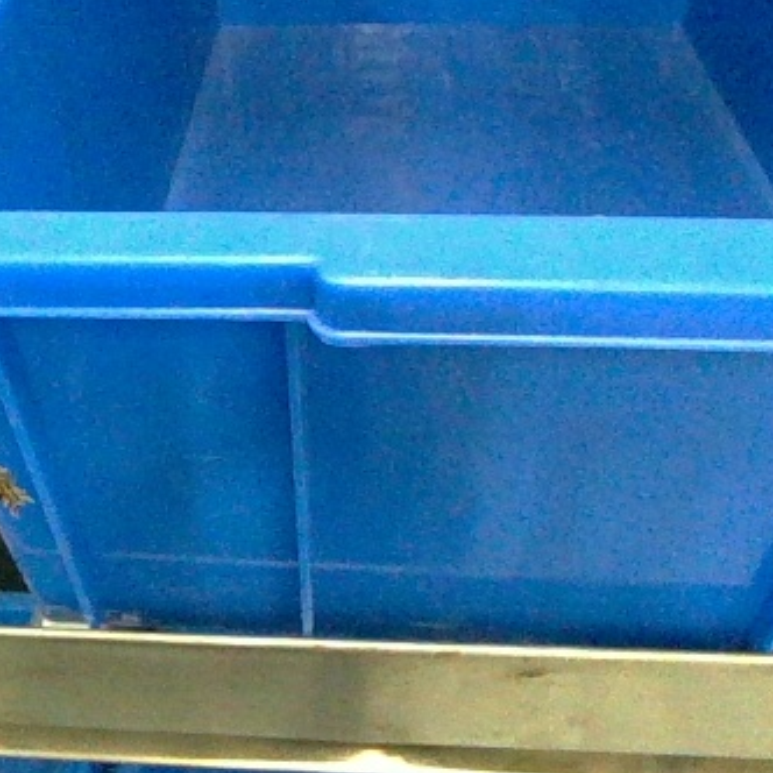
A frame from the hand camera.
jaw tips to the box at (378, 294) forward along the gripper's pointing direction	7 centimeters.
